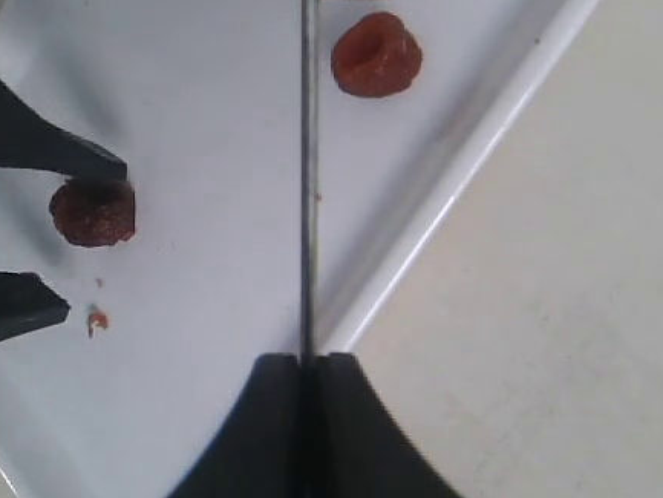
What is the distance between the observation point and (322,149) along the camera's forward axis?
0.706 ft

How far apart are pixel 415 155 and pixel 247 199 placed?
0.055 metres

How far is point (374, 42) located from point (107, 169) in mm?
97

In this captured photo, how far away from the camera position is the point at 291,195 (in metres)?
0.220

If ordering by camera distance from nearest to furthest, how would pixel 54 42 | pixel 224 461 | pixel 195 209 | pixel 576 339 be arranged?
pixel 224 461 → pixel 576 339 → pixel 195 209 → pixel 54 42

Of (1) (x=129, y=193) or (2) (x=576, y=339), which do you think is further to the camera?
(1) (x=129, y=193)

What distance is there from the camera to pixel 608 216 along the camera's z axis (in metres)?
0.182

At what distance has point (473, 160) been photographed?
19.1 centimetres

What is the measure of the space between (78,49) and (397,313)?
0.494 feet

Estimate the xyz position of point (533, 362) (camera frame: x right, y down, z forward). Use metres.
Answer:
(0.049, 0.027, 0.190)

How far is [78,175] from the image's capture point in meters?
0.229

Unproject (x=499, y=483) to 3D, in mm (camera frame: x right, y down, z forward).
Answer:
(41, 58, 194)

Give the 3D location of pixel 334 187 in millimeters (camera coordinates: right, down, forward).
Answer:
(1, -17, 213)

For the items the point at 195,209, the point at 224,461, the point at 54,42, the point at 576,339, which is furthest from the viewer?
the point at 54,42

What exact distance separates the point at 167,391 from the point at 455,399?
9.3cm

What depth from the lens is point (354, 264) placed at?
0.209 meters

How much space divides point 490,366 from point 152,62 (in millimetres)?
145

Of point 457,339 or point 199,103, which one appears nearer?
point 457,339

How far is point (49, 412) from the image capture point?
0.871 ft

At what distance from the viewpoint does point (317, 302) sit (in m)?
0.215

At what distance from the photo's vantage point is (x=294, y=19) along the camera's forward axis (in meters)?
0.220

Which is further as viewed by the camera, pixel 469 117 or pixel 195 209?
pixel 195 209
